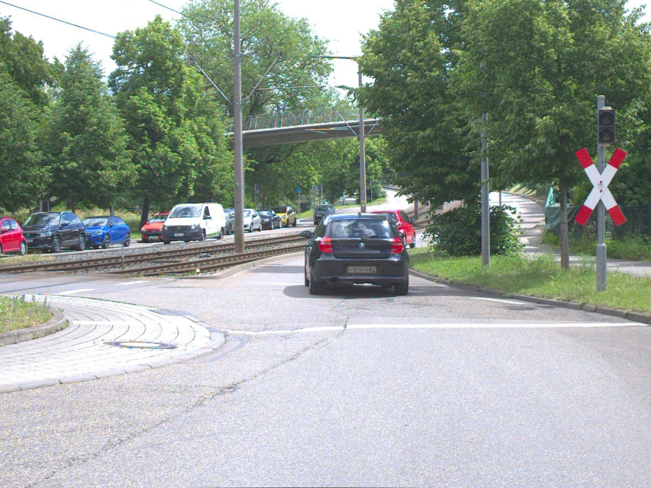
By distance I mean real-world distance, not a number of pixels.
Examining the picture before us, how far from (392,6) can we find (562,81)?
12286 millimetres

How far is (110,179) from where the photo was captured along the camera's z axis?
68089 mm

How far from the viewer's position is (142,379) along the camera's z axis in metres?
12.6

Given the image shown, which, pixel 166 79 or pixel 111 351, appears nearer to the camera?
pixel 111 351

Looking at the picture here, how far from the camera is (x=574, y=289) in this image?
23007 mm

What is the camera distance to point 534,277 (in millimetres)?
25691

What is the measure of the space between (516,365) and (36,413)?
550 cm

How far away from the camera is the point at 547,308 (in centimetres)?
2190

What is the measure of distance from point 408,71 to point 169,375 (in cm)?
2300

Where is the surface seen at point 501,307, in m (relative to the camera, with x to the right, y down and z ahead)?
(2.75, 0.99, 21.79)

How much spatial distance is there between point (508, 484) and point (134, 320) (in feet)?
35.6

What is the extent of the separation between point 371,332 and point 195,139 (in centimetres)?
6223

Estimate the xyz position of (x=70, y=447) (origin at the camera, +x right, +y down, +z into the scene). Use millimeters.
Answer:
(-1637, 1302, 8931)

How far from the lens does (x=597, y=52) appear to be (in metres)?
26.0

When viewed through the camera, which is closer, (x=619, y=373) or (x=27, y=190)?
(x=619, y=373)

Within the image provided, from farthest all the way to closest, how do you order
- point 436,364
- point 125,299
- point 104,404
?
point 125,299 > point 436,364 > point 104,404

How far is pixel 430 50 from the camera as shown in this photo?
3446 cm

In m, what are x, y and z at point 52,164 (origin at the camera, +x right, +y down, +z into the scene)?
(-11.70, -3.40, 59.62)

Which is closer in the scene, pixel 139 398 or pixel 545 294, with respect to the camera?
pixel 139 398

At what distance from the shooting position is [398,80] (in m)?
35.1

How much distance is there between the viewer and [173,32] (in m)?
77.7

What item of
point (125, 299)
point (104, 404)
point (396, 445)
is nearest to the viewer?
point (396, 445)

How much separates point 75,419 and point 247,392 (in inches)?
77.8
